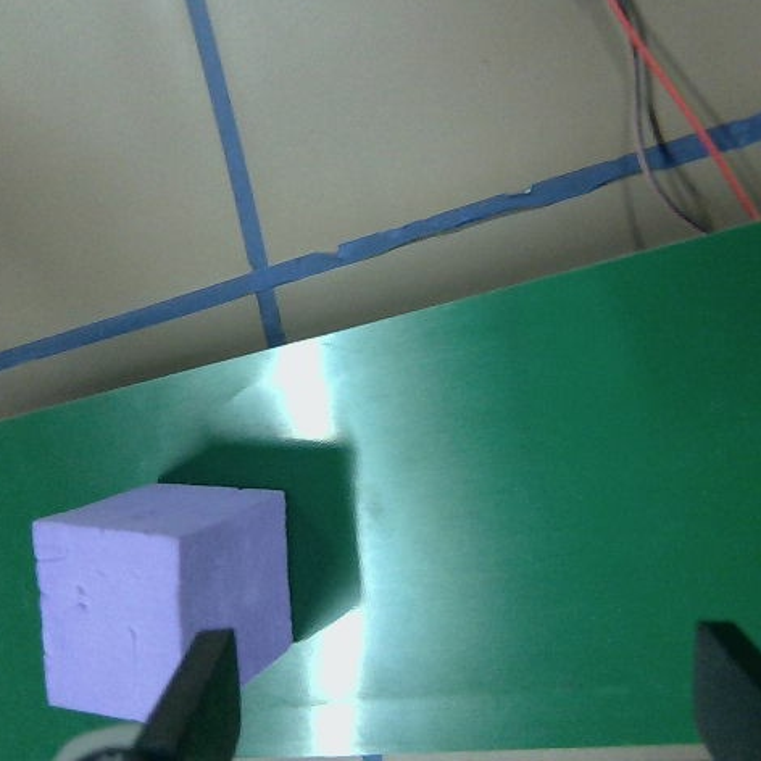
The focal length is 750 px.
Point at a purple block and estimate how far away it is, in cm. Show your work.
Position in the image: (152, 566)
Opposite edges: (43, 611), (287, 589)
Size in pixels = √((287 - 43)² + (611 - 589)²) = 245 px
Actual size ≈ 7.9 cm
Depth = focal length · actual size / size in pixels = 750 · 7.9 / 245 = 24.2 cm
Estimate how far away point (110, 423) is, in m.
0.294
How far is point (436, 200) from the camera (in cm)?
31.4
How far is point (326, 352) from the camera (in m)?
0.259
